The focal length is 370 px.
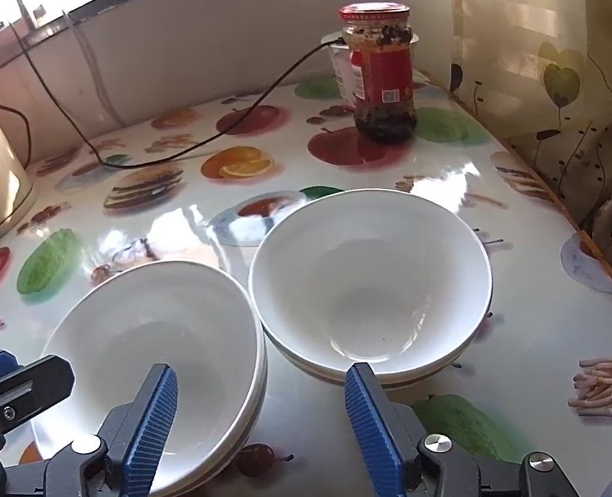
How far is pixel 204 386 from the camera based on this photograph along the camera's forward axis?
0.464 ft

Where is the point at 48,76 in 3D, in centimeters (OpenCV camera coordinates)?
(-40.3, -29.3, 44.5)

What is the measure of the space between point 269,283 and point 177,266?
4.4 cm

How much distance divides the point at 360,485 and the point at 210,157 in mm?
347

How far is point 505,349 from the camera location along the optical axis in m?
0.183

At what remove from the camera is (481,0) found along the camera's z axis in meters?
0.346

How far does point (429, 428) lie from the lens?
0.528ft

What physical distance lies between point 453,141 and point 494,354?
23.6 centimetres

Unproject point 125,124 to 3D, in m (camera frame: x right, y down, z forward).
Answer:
(-0.289, -0.210, 0.531)

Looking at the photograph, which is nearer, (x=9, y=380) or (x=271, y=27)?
(x=9, y=380)

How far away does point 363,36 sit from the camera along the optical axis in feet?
0.937

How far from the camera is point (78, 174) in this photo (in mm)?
437

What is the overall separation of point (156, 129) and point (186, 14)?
0.594ft

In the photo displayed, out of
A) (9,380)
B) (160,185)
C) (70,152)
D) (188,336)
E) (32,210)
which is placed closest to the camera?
(9,380)

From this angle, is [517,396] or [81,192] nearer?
[517,396]

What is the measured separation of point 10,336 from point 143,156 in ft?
0.900

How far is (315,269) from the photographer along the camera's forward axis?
0.631 ft

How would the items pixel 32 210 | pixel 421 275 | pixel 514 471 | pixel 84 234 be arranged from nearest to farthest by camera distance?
pixel 514 471, pixel 421 275, pixel 84 234, pixel 32 210

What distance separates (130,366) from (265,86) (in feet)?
1.581

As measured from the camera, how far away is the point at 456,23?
0.396 m

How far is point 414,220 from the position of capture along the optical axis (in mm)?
189

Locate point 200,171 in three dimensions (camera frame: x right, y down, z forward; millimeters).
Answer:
(-109, -82, 370)
